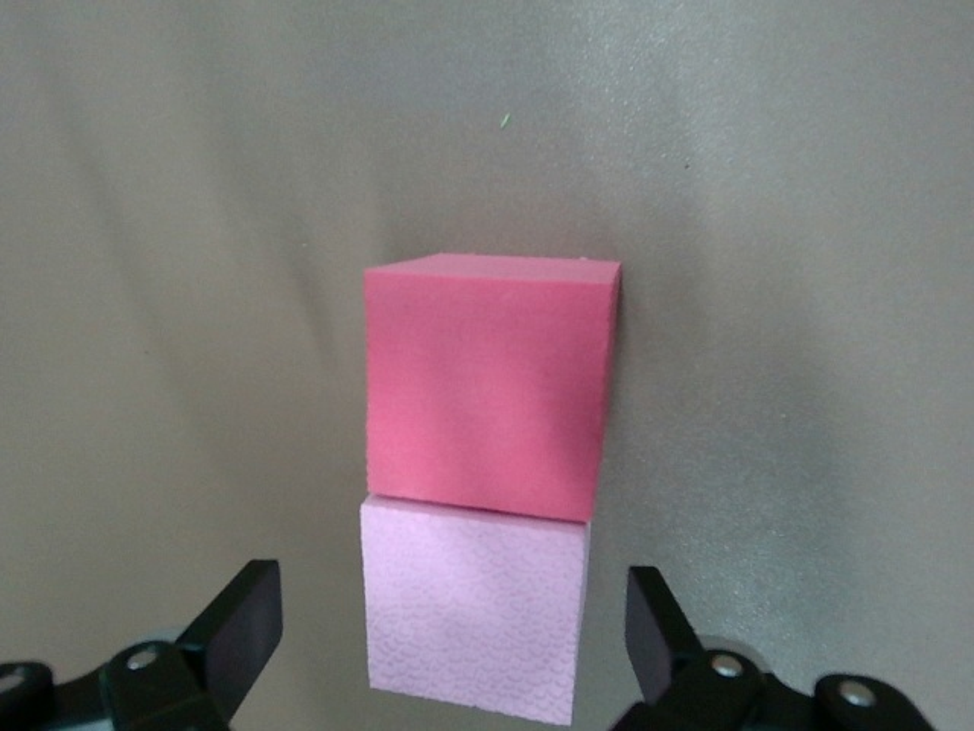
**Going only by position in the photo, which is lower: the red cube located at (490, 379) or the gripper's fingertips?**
the gripper's fingertips

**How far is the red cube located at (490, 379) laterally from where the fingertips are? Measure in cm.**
right 1.0 cm

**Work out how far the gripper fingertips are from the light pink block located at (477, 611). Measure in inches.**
~0.4 in

